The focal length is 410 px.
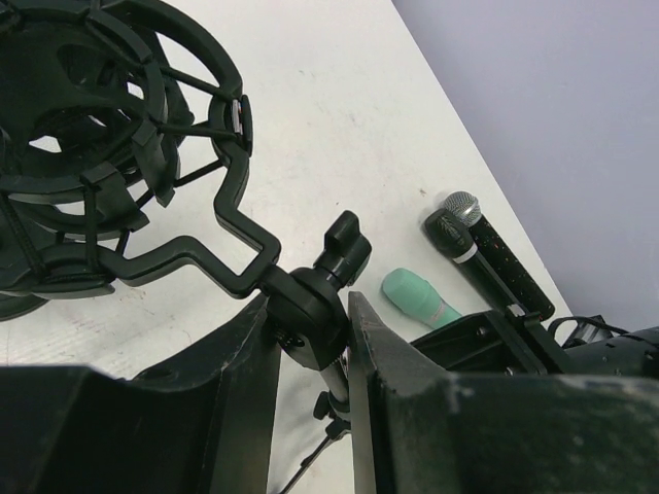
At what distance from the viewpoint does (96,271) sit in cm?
12.6

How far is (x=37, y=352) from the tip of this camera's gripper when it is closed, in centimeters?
27.1

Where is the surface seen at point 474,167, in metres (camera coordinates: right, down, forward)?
(0.242, -0.139, 0.665)

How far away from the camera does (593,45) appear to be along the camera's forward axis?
560 mm

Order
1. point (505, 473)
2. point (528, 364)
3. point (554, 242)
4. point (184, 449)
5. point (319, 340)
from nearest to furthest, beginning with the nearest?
1. point (505, 473)
2. point (184, 449)
3. point (319, 340)
4. point (528, 364)
5. point (554, 242)

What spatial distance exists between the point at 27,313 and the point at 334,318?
0.296 meters

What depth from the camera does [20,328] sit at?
303mm

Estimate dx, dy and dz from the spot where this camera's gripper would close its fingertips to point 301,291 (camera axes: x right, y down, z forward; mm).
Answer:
(-3, -5, -24)

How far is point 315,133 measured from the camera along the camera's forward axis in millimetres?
513

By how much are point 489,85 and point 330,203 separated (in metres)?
0.396

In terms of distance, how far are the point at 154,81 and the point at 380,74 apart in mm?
552

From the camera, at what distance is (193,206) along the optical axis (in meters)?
0.401

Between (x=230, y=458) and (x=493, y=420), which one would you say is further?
(x=230, y=458)

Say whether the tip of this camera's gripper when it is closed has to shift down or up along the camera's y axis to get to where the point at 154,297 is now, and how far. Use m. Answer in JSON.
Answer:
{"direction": "down", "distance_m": 0.024}

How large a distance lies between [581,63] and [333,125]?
377mm

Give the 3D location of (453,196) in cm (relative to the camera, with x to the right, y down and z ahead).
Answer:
(17.5, -7.7, 56.2)

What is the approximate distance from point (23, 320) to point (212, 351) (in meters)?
0.303

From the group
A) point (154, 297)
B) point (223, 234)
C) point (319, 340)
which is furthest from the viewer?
point (223, 234)

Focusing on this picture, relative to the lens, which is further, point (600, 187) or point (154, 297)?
point (600, 187)

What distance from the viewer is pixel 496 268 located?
1.850ft

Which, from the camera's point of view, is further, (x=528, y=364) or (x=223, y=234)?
(x=223, y=234)

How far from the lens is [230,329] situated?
101 mm

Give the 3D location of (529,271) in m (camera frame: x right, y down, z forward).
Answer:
(0.328, 0.032, 0.653)

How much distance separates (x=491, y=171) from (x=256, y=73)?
45.5 cm

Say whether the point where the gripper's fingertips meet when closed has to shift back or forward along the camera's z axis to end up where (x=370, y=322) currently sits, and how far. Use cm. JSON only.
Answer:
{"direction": "back", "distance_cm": 4.3}

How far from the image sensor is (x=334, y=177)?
506 mm

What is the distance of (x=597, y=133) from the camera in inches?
23.50
